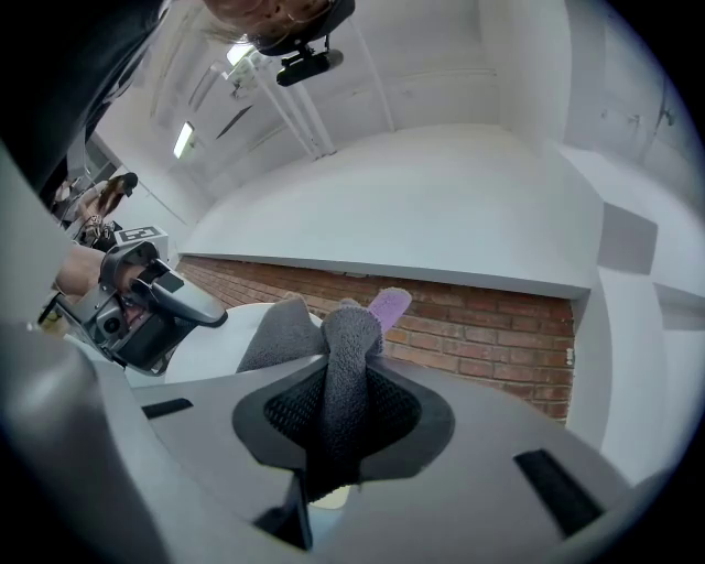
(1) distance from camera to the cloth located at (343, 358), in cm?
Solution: 9.0cm
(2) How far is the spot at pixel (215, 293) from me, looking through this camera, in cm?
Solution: 133.9cm
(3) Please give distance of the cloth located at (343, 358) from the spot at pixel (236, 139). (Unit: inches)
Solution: 133.8in
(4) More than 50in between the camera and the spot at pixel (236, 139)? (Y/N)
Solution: Y
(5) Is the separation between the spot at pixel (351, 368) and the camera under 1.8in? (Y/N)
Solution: N
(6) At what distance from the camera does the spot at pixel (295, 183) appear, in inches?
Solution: 58.7in
